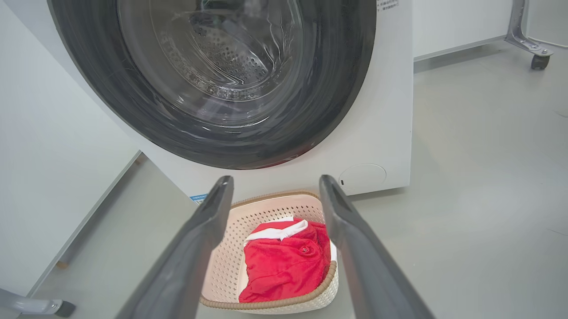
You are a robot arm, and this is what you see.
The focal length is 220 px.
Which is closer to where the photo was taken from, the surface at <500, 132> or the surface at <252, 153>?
surface at <252, 153>
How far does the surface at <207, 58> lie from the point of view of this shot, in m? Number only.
0.422
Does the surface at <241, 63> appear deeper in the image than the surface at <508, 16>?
No
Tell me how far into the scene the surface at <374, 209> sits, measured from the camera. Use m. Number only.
0.573
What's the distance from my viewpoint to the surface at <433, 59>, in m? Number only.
1.043
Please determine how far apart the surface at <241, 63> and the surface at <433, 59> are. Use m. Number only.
1.081
